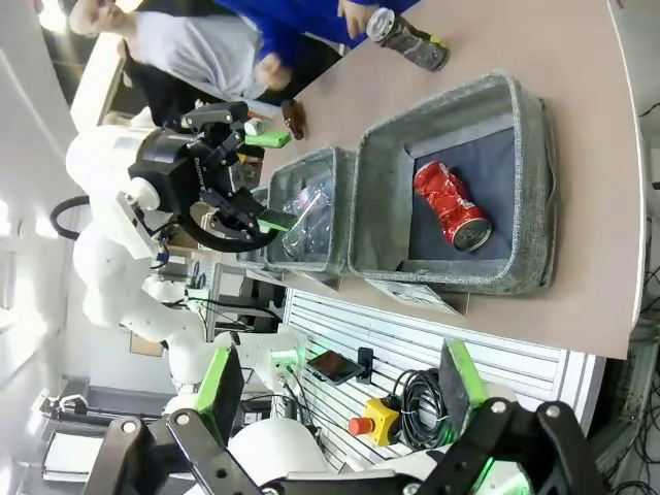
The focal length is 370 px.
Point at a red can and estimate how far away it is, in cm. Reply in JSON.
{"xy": [466, 227], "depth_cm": 41.0}
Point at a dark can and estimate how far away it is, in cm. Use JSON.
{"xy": [388, 28], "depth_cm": 46.9}
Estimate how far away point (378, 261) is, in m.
0.559
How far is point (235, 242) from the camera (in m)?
0.420
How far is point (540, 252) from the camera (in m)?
0.328
